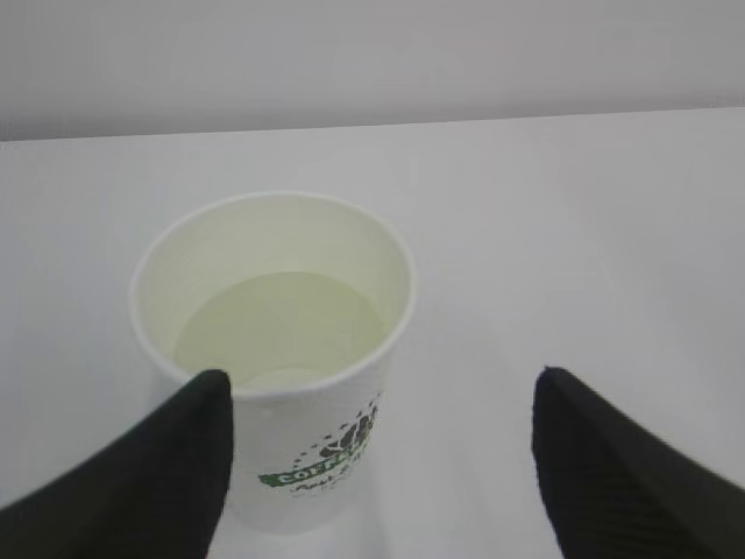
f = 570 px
Lining the jaws up with the paper cup seen at (x=300, y=437) requires a translation of 2.3 centimetres left and 3.6 centimetres down.
The paper cup seen at (x=300, y=437) lies ahead of the gripper tips, along the gripper axis, by 3.7 centimetres.
